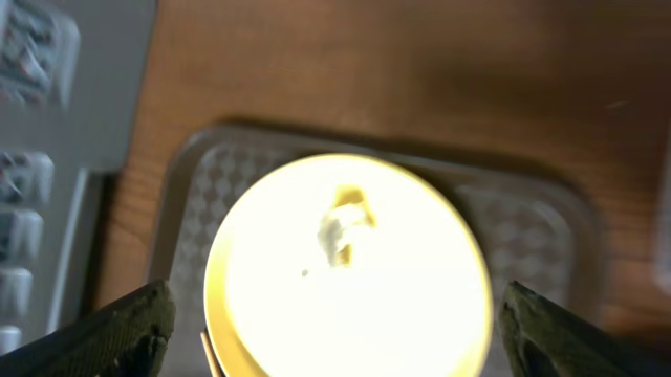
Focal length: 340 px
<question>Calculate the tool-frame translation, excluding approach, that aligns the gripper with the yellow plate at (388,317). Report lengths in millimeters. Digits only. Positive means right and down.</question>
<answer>[37, 102]</answer>
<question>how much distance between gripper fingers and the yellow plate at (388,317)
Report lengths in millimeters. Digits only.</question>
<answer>146</answer>
